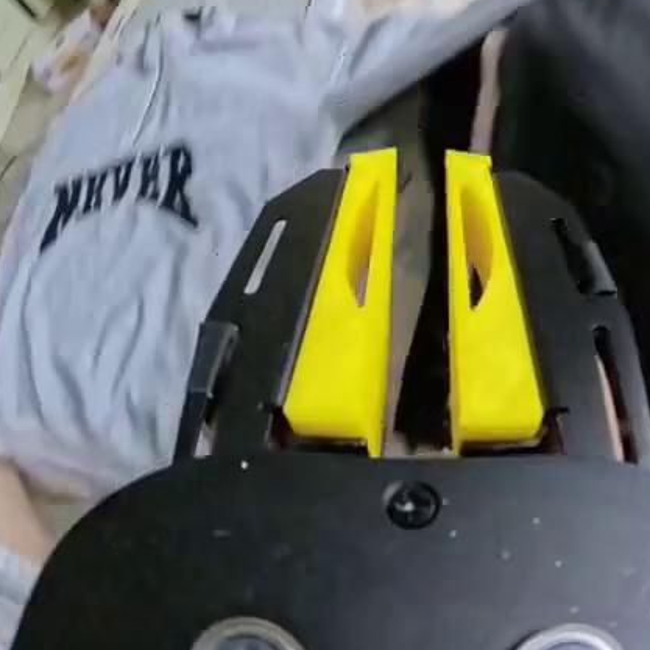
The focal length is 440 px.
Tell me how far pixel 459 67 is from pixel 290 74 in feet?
0.847

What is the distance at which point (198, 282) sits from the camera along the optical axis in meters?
0.466

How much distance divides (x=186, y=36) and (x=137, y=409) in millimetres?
555

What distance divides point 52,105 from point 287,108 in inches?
76.42

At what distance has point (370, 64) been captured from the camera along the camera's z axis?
1.539 feet

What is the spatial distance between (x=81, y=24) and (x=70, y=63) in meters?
0.194

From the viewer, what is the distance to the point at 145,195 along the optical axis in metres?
0.531

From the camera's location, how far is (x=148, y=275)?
495mm

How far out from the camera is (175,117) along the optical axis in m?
0.556

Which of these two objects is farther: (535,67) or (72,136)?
(72,136)

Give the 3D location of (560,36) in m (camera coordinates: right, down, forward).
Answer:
(0.136, -0.162, 0.191)

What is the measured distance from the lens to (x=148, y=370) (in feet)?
1.522

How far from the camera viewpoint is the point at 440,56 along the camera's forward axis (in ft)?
1.078

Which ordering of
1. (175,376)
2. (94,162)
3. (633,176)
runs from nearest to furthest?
1. (633,176)
2. (175,376)
3. (94,162)

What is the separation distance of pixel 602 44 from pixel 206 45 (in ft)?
1.955

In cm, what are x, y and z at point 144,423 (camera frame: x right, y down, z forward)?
(-18.4, 10.8, 45.1)

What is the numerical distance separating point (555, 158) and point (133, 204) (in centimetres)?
50.3

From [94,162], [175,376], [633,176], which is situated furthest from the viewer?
[94,162]

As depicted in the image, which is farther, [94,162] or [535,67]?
[94,162]

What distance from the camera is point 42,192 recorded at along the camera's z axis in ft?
2.113

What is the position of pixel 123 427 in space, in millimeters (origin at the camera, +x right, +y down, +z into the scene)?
(-211, 118, 460)

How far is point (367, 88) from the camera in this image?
39.4 cm

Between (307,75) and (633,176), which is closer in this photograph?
(633,176)
